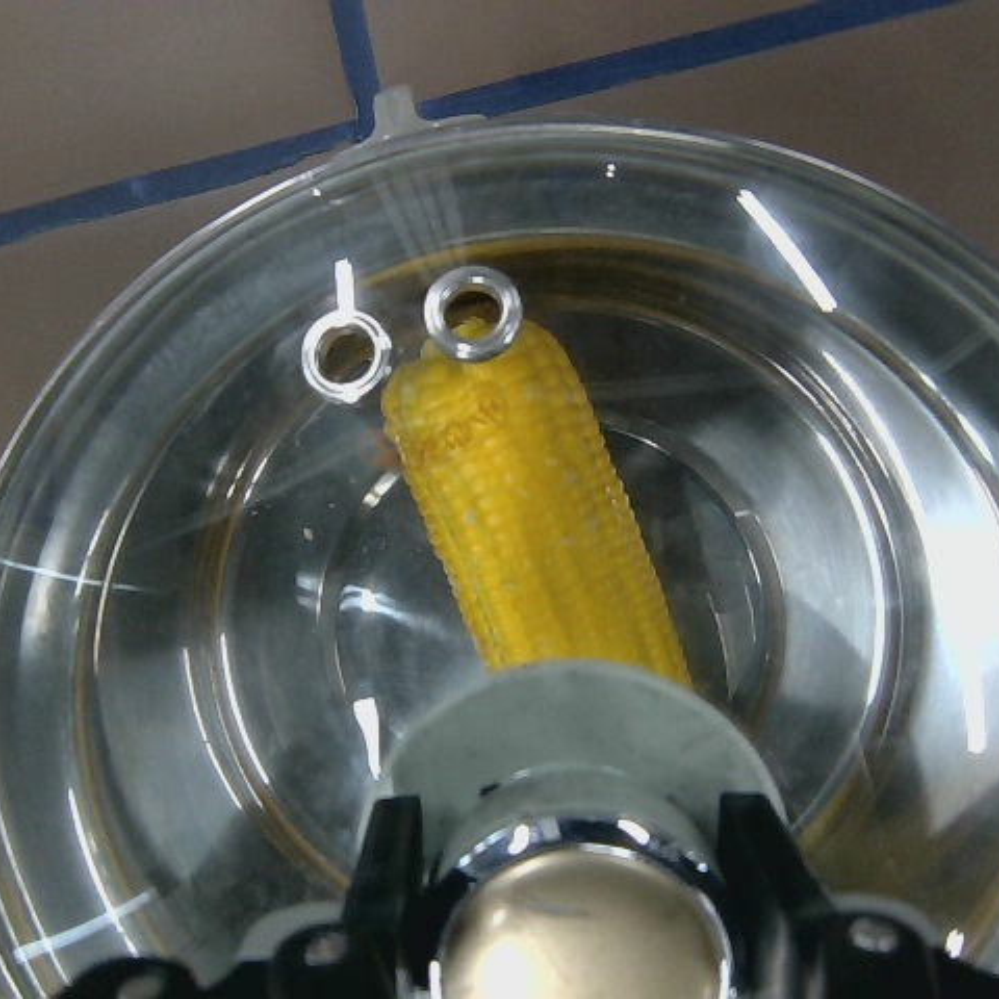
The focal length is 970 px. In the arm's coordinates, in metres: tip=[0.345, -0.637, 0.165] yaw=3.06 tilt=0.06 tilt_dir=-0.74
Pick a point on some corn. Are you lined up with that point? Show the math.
Corn: at (504, 458)
Spot straight below the gripper: (568, 848)
Gap right in the picture: about -0.012 m
Gap up in the picture: about 0.062 m
Picture right, in the arm's axes = (cos(yaw), sin(yaw)) = (cos(3.06), sin(3.06)) = (-0.997, 0.082)
Picture up, in the arm's axes = (-sin(yaw), cos(yaw)) = (-0.082, -0.997)
Move = gap right * picture right + gap up * picture up = -0.012 * (-0.997, 0.082) + 0.062 * (-0.082, -0.997) = (0.007, -0.063) m
New position = tip + move = (0.345, -0.637) + (0.007, -0.063) = (0.352, -0.700) m
Length of the move = sqrt(0.007^2 + (-0.063)^2) = 0.063 m
Lined up (within 0.02 m)? 0.063 >= 0.02, so no
